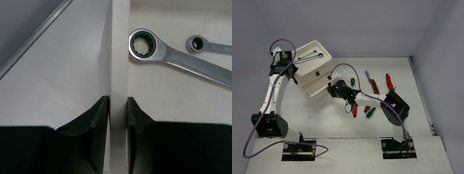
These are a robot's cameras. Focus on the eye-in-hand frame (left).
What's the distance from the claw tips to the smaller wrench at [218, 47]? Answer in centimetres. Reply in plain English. The distance from the fingertips to the smaller wrench at [218, 47] is 12.4 cm.
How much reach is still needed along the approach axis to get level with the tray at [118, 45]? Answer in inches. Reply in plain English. Moving straight along its axis, the tool tip reaches the level of the tray at [118, 45] after 0.8 in.
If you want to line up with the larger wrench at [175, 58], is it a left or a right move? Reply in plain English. The lateral correction needed for the larger wrench at [175, 58] is to the right.
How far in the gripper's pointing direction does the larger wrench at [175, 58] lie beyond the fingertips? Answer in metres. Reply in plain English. The forward offset of the larger wrench at [175, 58] from the gripper's fingertips along the gripper's axis is 0.033 m.
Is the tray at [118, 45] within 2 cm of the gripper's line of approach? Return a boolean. False
